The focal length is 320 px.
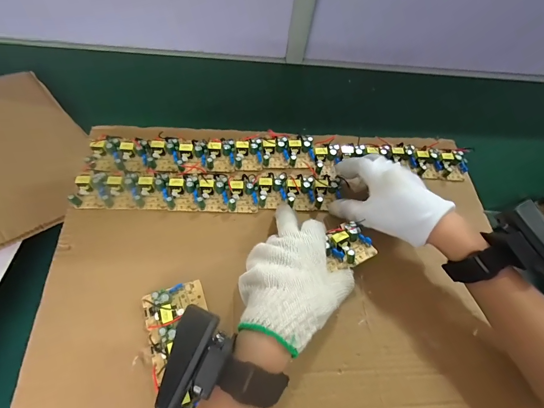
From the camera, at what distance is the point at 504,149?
0.713 meters

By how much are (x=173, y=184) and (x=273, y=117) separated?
0.550 meters

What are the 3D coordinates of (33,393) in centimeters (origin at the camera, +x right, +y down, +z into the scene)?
(-20.8, 16.6, 28.3)

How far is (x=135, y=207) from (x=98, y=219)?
41 mm

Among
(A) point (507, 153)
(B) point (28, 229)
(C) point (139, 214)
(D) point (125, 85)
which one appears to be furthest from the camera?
(D) point (125, 85)

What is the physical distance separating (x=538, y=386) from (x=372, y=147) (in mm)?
297

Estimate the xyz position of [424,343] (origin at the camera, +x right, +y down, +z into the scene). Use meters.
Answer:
(0.157, 0.144, 0.332)

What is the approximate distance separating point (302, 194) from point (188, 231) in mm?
144

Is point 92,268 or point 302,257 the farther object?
point 92,268

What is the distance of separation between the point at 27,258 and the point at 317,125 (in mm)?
660

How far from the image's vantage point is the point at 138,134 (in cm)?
41.8

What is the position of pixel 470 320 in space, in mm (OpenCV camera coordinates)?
(212, 125, 344)

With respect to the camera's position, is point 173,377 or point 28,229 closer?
point 173,377

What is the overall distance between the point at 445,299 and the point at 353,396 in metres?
0.147

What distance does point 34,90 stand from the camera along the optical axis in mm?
659

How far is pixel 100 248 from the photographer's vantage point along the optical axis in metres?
0.349

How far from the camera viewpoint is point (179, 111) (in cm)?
86.5

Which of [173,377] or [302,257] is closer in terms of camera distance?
[173,377]

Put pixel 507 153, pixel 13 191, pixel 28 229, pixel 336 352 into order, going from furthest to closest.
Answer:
pixel 507 153
pixel 13 191
pixel 28 229
pixel 336 352

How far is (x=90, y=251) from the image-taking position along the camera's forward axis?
1.134 feet

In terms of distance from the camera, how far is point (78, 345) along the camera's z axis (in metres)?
0.302

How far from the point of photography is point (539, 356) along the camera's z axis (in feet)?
0.911

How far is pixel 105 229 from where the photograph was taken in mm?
360
